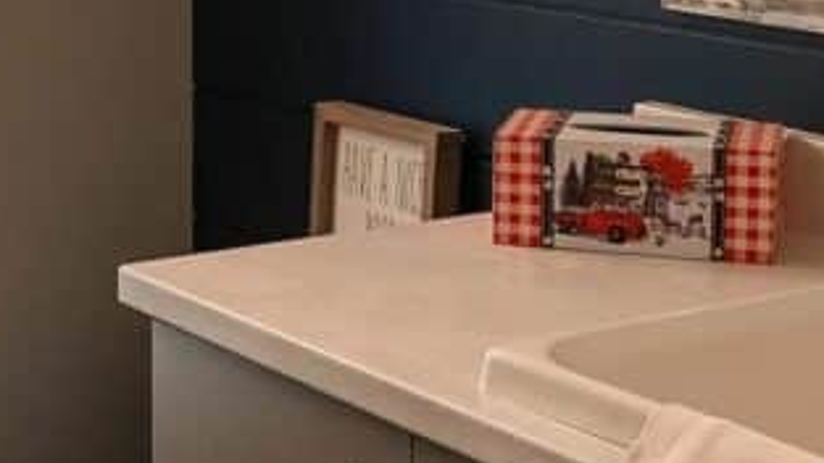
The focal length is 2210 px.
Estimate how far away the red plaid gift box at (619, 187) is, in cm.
203.1
